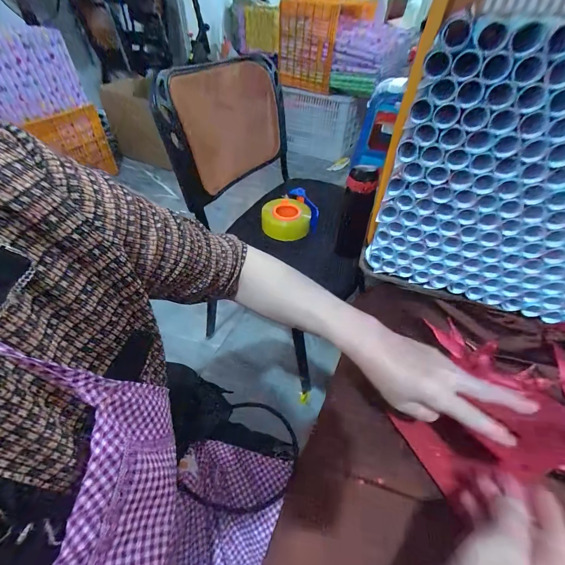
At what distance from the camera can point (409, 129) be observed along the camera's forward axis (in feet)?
1.231

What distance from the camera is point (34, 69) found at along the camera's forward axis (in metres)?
1.423

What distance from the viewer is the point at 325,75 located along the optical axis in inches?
66.06

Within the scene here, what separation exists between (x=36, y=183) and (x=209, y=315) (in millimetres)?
838

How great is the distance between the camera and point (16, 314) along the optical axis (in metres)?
0.161

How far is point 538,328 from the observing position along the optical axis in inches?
18.00

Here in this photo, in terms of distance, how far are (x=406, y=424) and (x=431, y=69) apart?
0.442m

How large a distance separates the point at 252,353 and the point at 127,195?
0.827 m

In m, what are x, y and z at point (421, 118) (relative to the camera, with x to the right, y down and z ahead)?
(0.176, -0.208, 0.360)

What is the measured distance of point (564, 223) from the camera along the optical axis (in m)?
0.378

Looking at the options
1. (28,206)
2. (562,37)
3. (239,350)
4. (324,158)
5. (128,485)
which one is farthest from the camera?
(324,158)

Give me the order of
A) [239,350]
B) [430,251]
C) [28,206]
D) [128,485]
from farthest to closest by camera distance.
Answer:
1. [239,350]
2. [430,251]
3. [128,485]
4. [28,206]

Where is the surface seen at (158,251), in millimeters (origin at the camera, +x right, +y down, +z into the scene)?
(-111, -28, 254)

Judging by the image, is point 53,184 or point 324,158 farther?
point 324,158

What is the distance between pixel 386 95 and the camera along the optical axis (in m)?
1.344

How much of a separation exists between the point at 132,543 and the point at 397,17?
2808mm

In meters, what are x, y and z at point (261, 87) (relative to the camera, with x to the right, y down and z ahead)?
(-0.071, -0.668, 0.976)

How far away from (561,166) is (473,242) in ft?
0.424

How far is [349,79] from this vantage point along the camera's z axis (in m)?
1.606

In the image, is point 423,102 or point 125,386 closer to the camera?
point 125,386

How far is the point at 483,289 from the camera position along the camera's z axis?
47.6cm

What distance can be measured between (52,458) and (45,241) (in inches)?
5.16

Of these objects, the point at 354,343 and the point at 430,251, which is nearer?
the point at 354,343
